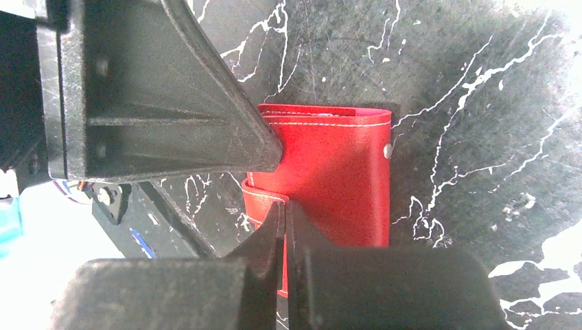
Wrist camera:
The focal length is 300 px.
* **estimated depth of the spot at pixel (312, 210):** 14.7 centimeters
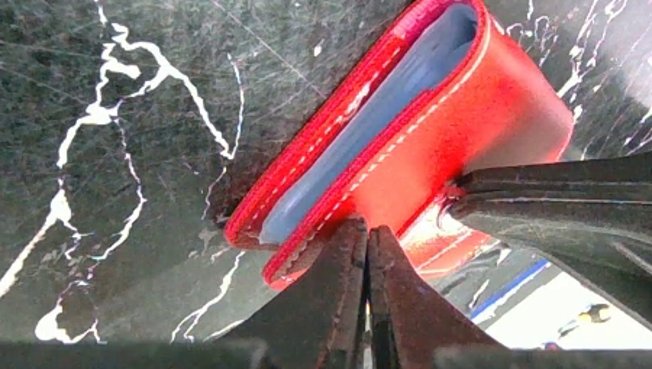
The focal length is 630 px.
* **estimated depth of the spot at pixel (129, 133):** 10.3 centimeters
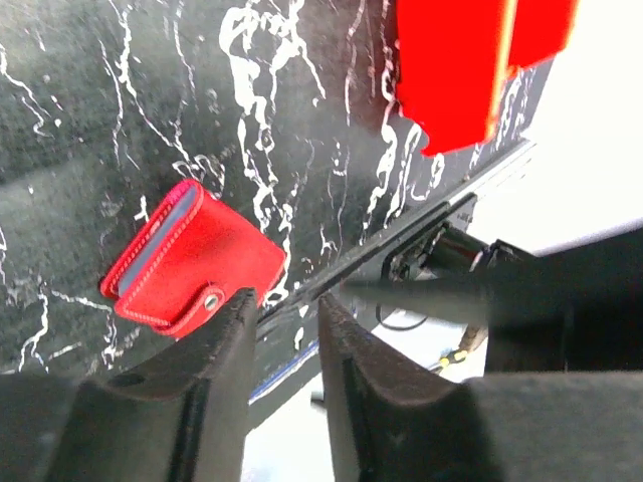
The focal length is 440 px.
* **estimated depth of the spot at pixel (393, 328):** 59.4 centimeters
